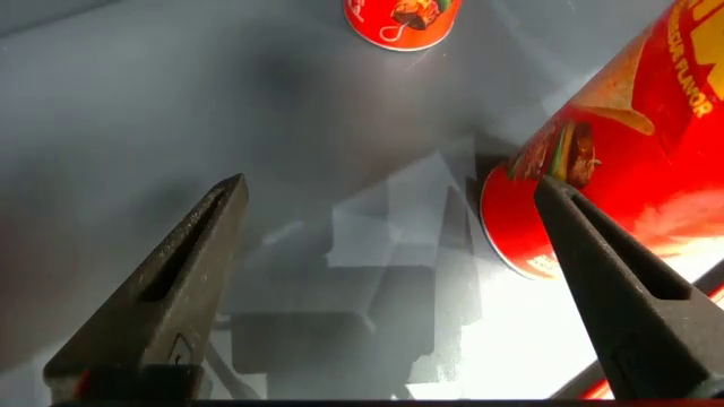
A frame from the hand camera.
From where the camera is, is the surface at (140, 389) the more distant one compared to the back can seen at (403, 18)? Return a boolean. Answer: false
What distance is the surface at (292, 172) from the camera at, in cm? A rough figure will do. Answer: The surface at (292, 172) has a depth from the camera of 18 centimetres.
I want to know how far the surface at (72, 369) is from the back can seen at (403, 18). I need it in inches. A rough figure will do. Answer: The distance separating the surface at (72, 369) and the back can seen at (403, 18) is roughly 8 inches.
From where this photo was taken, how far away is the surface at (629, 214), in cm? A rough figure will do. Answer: The z-distance from the camera to the surface at (629, 214) is 11 centimetres.
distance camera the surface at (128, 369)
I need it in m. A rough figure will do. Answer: The depth of the surface at (128, 369) is 0.06 metres.
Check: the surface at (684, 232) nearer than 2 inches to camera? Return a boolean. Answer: false
